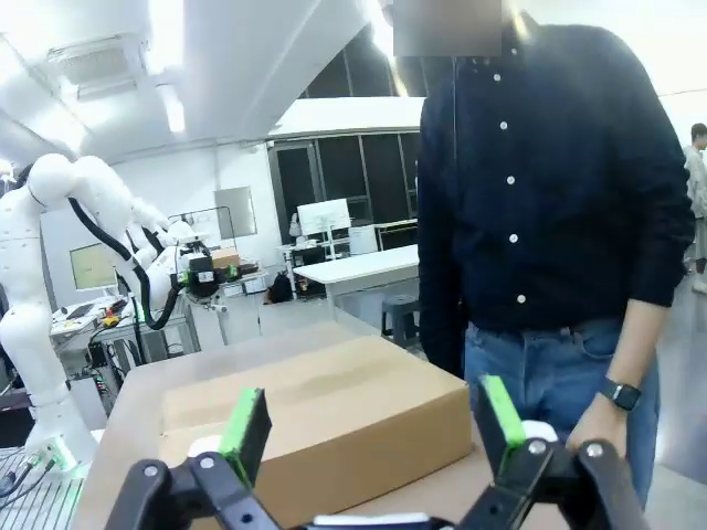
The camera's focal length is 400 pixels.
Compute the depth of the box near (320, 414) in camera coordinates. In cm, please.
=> Depth: 40.1 cm.
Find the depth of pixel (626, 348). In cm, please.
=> Roughly 43.5 cm.
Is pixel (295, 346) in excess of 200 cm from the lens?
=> No.
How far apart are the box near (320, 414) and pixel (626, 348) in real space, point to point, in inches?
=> Around 15.6 in, point to point.
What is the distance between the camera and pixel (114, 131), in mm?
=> That's 3599 mm.
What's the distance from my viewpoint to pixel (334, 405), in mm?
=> I'd say 419 mm.
